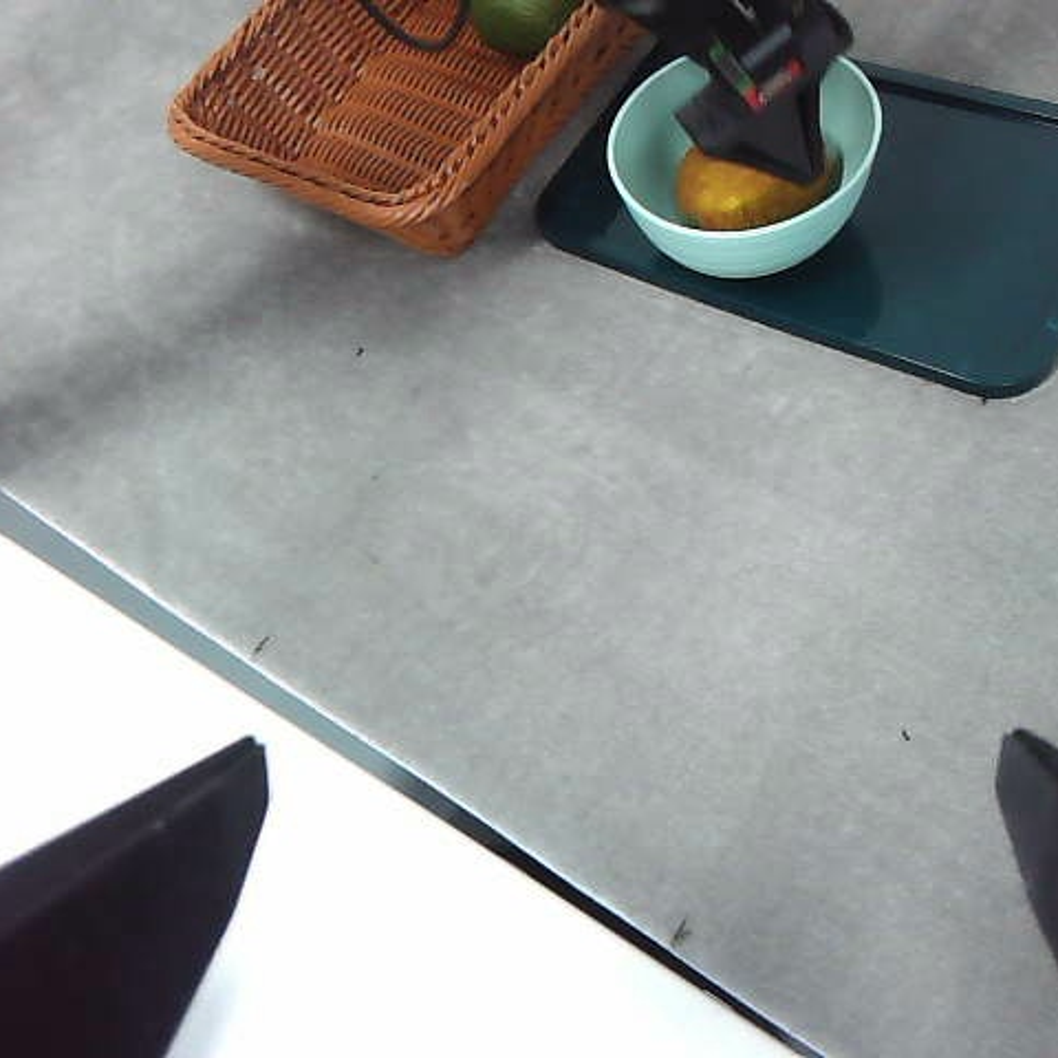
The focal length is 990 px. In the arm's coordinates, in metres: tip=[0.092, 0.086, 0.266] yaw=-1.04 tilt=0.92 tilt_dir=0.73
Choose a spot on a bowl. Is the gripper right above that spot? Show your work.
Bowl: at (649, 166)
Spot straight below the gripper: (815, 981)
Offset right in the image ≈ -0.043 m
Offset up in the image ≈ 0.342 m
Image right, in the arm's axes = (cos(yaw), sin(yaw)) = (cos(-1.04), sin(-1.04)) = (0.506, -0.862)
Image up, in the arm's axes = (-sin(yaw), cos(yaw)) = (0.862, 0.506)
Move = offset right * image right + offset up * image up = -0.043 * (0.506, -0.862) + 0.342 * (0.862, 0.506) = (0.273, 0.210) m
Target = tip + move = (0.092, 0.086) + (0.273, 0.210) = (0.365, 0.296) m
Length of the move = sqrt(0.273^2 + 0.210^2) = 0.344 m
Lined up (within 0.02 m)? 0.344 >= 0.02, so no
